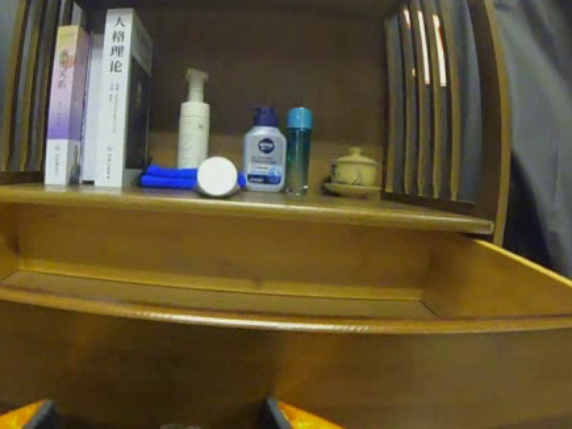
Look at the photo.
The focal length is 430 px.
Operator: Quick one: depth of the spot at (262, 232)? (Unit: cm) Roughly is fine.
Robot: The camera is 47cm from the spot at (262, 232).
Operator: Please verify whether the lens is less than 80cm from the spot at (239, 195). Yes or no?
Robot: yes
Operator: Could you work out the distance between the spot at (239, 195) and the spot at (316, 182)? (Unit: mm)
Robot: Approximately 291mm.
